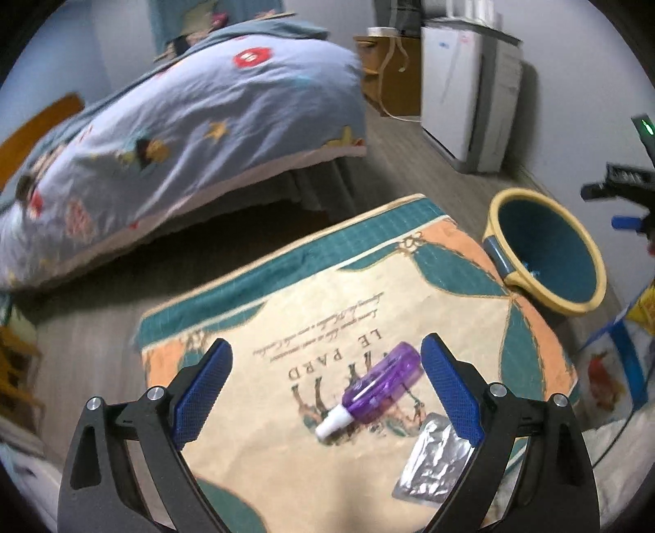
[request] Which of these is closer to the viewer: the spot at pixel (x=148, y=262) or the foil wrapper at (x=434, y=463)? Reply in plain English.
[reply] The foil wrapper at (x=434, y=463) is in front.
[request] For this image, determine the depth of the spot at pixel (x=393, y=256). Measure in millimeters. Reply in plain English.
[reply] Roughly 333 millimeters.
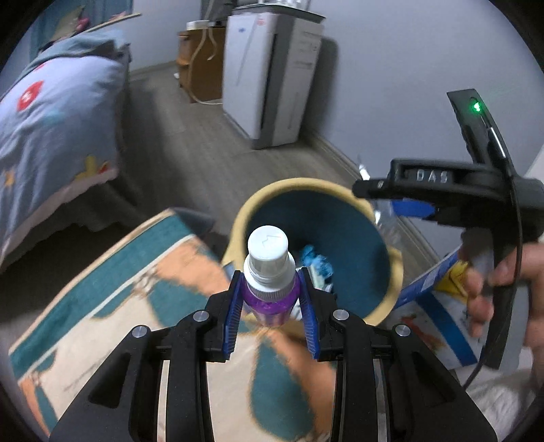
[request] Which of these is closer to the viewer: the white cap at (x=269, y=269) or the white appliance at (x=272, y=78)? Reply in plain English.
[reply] The white cap is in front.
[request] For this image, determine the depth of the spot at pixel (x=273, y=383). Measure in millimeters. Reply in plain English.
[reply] Roughly 190 millimeters.
